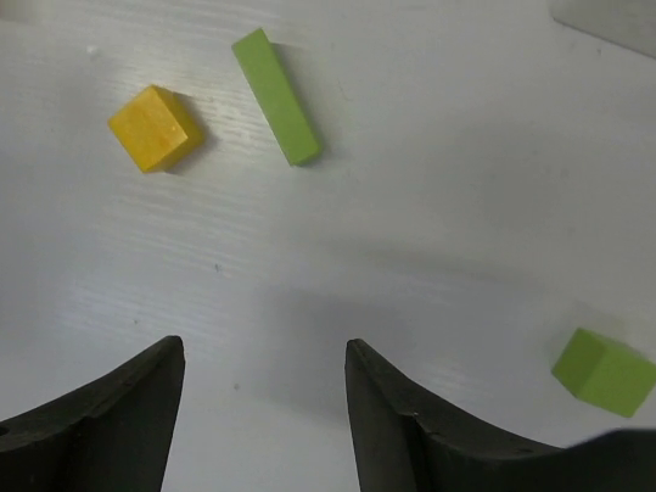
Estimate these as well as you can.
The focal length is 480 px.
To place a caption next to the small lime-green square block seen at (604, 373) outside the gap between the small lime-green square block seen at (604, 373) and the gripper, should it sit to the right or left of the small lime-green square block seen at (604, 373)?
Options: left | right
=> right
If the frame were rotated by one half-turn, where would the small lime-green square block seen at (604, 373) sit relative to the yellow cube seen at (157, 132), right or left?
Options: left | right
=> left
